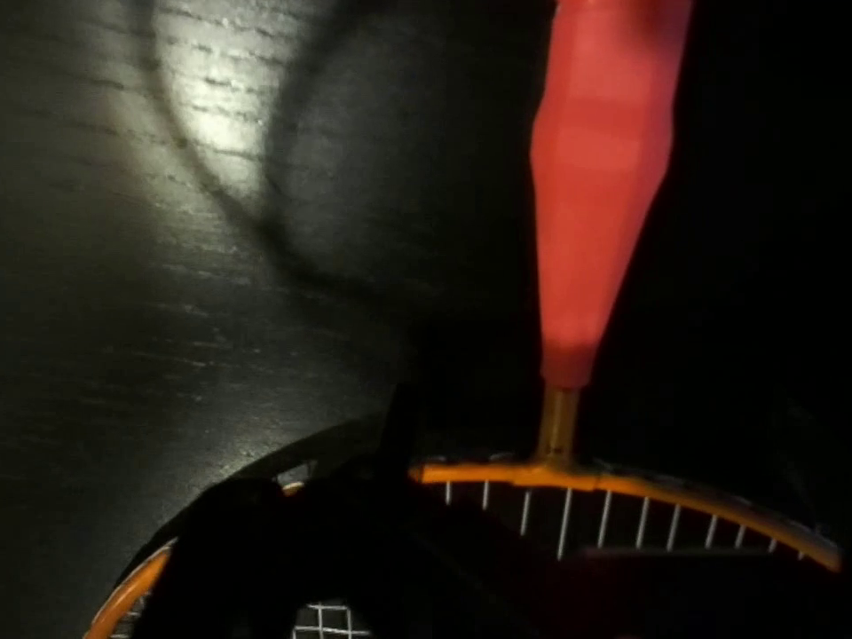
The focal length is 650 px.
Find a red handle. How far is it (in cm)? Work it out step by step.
Pixel: (603, 122)
Edges: (534, 181), (653, 198)
Apparent size = √((653 − 534)² + (198 − 181)²) = 120 px
True size ≈ 2.3 cm
Distance from the camera = focal length × true size ÷ apparent size = 650 × 2.3 ÷ 120 = 12.5 cm
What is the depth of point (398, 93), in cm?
14.1
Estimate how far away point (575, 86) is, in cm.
11.6
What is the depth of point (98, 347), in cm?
16.9
